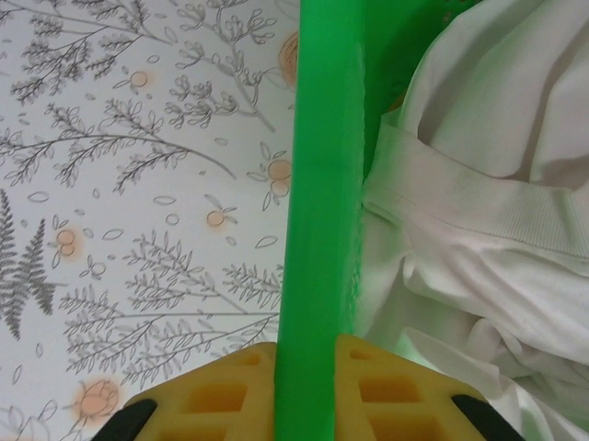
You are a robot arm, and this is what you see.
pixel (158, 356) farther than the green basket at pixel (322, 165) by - 3.4 in
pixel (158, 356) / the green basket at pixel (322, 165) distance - 5.6 in
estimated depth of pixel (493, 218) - 5.6 in
